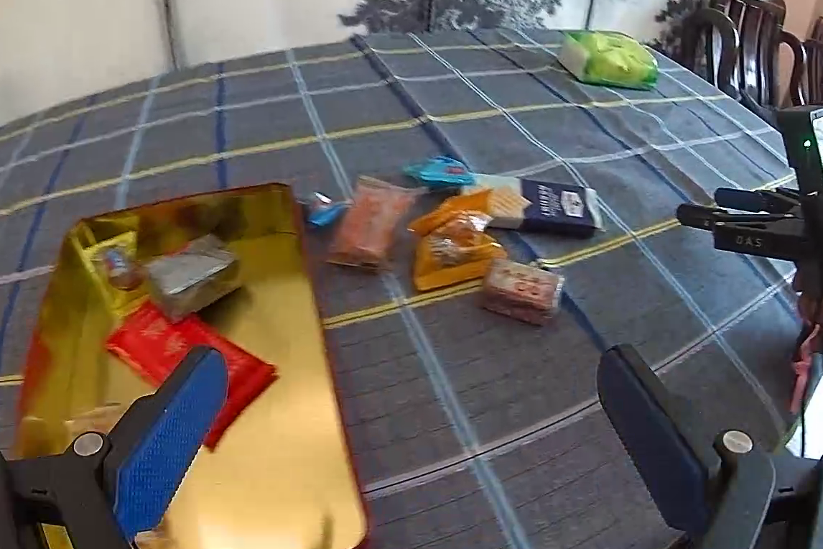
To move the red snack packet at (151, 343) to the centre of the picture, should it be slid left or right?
Right
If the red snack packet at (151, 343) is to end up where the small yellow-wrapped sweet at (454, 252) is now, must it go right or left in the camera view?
Right
